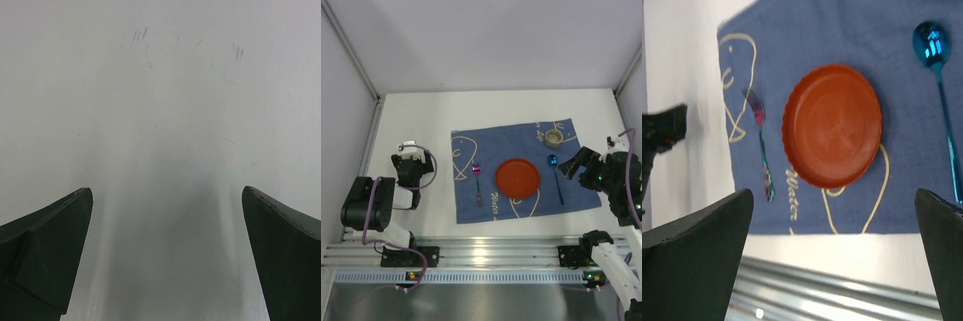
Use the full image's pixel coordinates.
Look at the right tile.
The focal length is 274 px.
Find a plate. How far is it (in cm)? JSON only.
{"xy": [832, 126], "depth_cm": 40.2}
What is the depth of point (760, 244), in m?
0.495
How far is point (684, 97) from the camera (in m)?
0.639
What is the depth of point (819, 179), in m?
0.408
